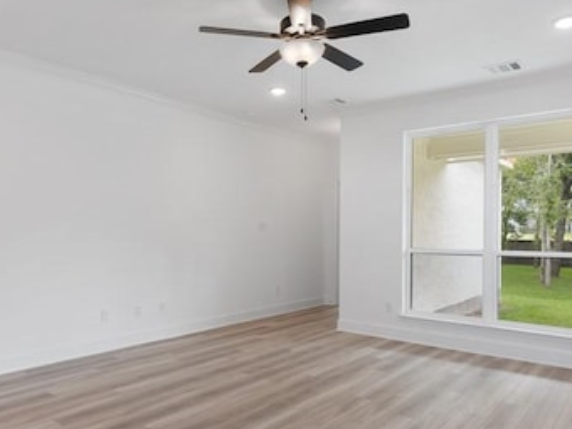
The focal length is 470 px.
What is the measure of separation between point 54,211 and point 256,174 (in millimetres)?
3104

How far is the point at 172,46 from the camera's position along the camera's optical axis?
403 cm

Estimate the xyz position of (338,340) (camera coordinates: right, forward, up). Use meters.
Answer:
(0.61, 5.44, -1.50)

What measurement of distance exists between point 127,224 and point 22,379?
6.26 feet

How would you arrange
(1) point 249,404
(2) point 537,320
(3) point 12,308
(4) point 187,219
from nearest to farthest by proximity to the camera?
(1) point 249,404 → (3) point 12,308 → (2) point 537,320 → (4) point 187,219

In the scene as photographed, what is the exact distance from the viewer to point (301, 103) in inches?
230

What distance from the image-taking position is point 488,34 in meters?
3.86

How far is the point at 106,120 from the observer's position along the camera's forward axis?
16.2 feet

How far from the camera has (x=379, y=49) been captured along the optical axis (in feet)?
13.6

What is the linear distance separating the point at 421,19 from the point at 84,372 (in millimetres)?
3986

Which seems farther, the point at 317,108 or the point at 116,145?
the point at 317,108

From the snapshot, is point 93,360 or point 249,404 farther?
point 93,360

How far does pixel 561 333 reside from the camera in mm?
4579

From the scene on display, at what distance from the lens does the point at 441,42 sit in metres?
4.01

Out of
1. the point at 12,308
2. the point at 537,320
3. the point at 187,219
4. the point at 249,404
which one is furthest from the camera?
the point at 187,219

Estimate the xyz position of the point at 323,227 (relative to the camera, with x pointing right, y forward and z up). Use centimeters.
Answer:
(64, 826, -26)

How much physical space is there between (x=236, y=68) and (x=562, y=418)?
3.90 metres

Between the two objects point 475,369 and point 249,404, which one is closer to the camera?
point 249,404

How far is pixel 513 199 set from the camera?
16.8 feet

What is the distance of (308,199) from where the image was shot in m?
7.93

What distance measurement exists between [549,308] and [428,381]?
1.83 meters

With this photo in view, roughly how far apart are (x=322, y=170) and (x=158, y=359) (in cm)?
473

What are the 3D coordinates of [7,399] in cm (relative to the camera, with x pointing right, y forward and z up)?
(-210, 331, -140)
